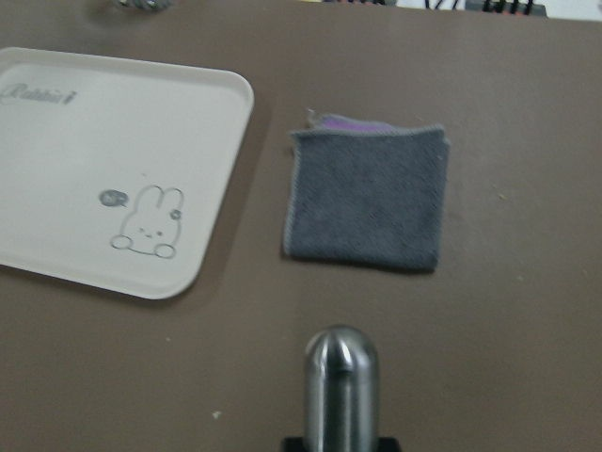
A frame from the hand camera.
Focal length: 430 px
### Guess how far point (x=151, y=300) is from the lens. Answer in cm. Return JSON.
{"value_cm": 35.5}

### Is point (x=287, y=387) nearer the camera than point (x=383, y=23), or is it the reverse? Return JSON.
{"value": "point (x=287, y=387)"}

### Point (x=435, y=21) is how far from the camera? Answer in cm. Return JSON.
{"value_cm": 41.7}

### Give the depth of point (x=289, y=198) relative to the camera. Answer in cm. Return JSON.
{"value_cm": 37.1}

